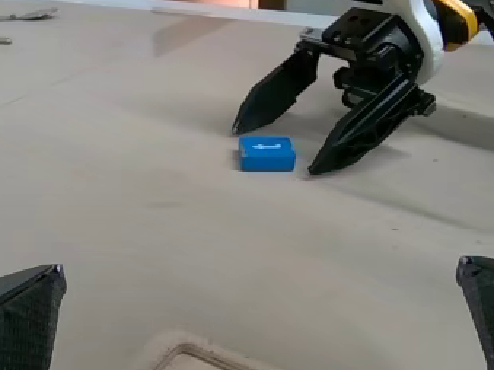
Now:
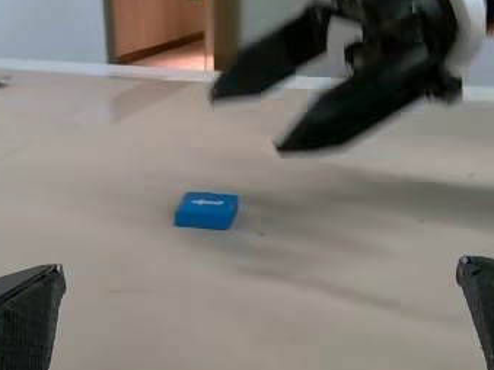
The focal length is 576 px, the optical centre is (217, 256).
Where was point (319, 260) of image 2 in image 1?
[335, 188]
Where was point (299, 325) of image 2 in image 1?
[308, 240]
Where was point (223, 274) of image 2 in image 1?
[246, 196]
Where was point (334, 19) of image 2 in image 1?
moved
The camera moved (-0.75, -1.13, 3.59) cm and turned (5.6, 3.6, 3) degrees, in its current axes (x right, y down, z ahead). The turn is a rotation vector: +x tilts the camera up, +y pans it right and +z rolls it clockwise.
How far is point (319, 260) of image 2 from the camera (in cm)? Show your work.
In image 1: (335, 188)
Lens distortion: small
Corrected for the turn = (335, 188) rotated by (-5.6, -3.6, -3) degrees = (295, 240)
Disparity in x = 295 − 319 = -24 px
Pixels from centre = 295 − 217 = 78 px
Depth = (focal length × move right − pixels from centre × move ahead) / disparity = (576 × (-0.75) − 78 × 3.59) / (-24) = (-432 − 280.02) / (-24) = -712.02 / (-24) = 29.7 cm
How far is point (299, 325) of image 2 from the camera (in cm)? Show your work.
In image 1: (308, 240)
Lens distortion: small
Corrected for the turn = (308, 240) rotated by (-5.6, -3.6, -3) degrees = (272, 292)
Disparity in y = 292 − 325 = -33 px
Pixels from centre = 292 − 256 = 36 px
Depth = (focal length × move down − pixels from centre × move ahead) / disparity = (576 × (-1.13) − 36 × 3.59) / (-33) = (-650.88 − 129.24) / (-33) = -780.12 / (-33) = 23.6 cm
